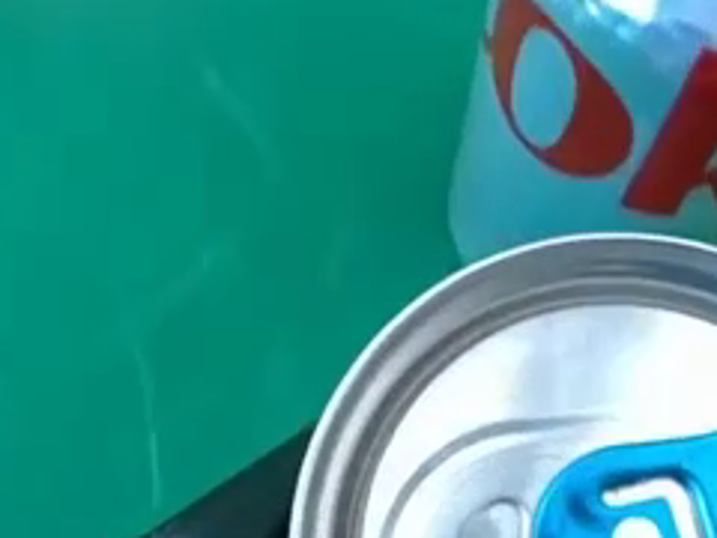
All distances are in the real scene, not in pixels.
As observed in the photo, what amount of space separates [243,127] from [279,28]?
0.03m

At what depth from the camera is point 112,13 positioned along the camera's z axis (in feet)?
0.74

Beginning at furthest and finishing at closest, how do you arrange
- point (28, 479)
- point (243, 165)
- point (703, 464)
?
1. point (243, 165)
2. point (28, 479)
3. point (703, 464)

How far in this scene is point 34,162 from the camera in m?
0.21

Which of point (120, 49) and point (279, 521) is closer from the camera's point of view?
point (279, 521)

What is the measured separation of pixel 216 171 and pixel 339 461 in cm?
13.8

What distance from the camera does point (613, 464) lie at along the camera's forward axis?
7.4 centimetres

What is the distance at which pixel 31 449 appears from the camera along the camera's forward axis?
7.35 inches

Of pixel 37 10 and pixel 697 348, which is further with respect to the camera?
pixel 37 10

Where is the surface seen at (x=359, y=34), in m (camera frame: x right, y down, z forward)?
(0.001, -0.053, 0.224)

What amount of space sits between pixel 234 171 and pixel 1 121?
5.0cm

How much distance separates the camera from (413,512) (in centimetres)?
7.6

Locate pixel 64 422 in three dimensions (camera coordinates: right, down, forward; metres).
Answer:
(-0.054, 0.029, 0.189)

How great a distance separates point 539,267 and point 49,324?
0.14 metres

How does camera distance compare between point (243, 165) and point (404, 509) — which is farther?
point (243, 165)

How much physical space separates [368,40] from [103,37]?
0.190 feet

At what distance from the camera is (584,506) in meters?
0.07

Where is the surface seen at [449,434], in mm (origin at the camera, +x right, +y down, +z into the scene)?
(8, 14, 79)

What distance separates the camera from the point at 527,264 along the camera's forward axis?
83mm

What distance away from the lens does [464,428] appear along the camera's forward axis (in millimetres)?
79

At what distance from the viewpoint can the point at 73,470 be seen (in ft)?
0.61

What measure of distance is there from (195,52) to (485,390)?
0.16m

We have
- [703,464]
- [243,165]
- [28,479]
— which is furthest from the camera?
[243,165]
